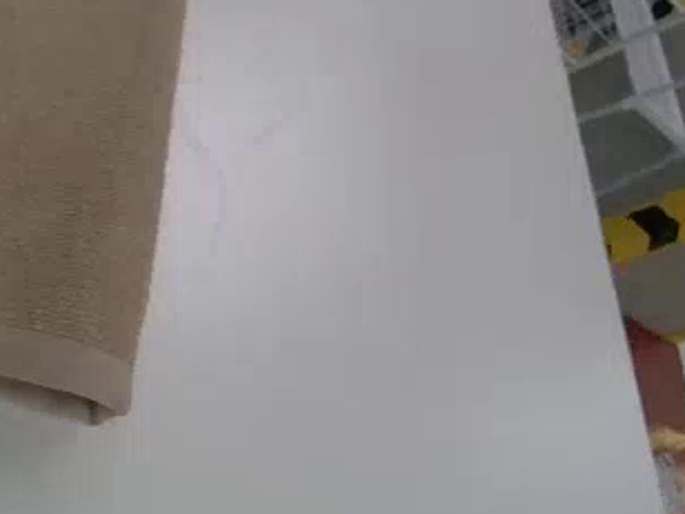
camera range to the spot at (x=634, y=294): 2724 millimeters.
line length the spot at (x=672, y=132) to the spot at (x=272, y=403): 2094 millimeters.
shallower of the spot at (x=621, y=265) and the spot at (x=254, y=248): The spot at (x=254, y=248).
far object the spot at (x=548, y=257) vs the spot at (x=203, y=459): The spot at (x=548, y=257).
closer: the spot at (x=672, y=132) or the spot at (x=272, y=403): The spot at (x=272, y=403).
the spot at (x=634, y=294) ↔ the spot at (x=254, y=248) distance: 2519 millimeters.
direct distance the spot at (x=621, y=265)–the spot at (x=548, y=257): 2059 millimeters.
